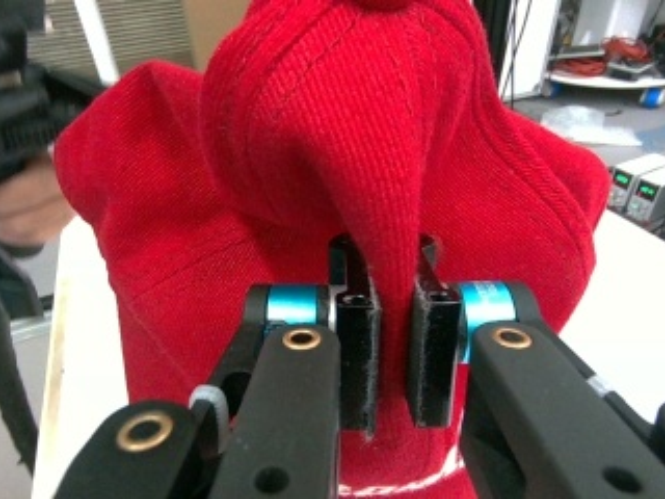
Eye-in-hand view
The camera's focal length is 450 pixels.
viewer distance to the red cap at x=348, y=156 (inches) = 3.3
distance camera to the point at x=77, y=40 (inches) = 71.1
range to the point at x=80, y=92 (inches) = 8.6
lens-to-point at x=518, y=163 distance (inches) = 4.7
